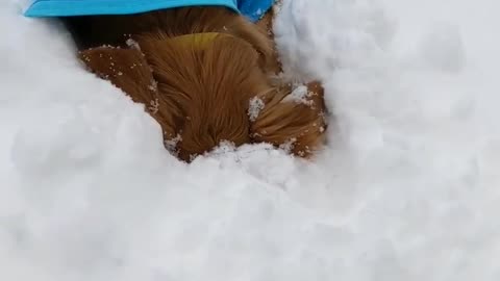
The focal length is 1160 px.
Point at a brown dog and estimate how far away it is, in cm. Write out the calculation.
Pixel: (203, 77)
Endpoints: (66, 21), (324, 127)
Apparent size = √((324 − 66)² + (127 − 21)²) = 279 px
Real size ≈ 34.0 cm
Depth = focal length × real size / apparent size = 1160 × 34.0 / 279 = 141.4 cm
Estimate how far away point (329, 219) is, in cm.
132.0
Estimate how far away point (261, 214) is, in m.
1.283
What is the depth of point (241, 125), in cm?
141.6
